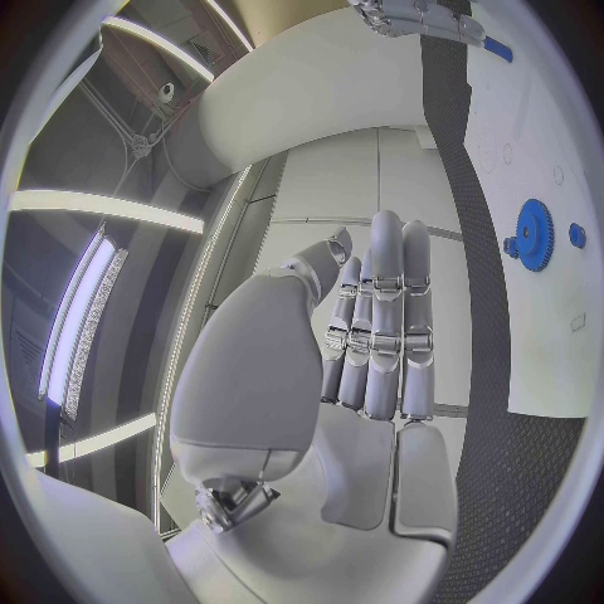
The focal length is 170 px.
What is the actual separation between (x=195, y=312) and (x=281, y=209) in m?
1.147

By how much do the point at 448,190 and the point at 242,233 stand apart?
6.731 feet

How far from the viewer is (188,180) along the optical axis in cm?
147.5

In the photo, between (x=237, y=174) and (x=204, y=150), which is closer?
(x=204, y=150)

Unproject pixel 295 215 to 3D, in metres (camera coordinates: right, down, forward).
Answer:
(-0.076, -0.542, 1.254)

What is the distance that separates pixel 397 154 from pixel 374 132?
33.3cm

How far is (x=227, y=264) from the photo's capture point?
1.801 m

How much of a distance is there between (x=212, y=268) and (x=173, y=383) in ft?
3.336

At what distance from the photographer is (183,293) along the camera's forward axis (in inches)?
50.86

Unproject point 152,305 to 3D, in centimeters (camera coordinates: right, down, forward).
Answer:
(-142.1, 1.2, 123.0)

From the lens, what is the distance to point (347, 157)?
1.233 m

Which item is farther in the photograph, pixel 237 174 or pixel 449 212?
pixel 237 174

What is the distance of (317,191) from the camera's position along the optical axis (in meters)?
1.239

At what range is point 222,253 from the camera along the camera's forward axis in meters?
1.801

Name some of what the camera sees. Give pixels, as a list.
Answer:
- gear (532, 234)

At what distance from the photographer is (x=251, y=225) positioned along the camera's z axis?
1869 mm

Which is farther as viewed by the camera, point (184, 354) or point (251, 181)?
point (251, 181)

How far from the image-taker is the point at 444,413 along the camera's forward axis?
2.072ft
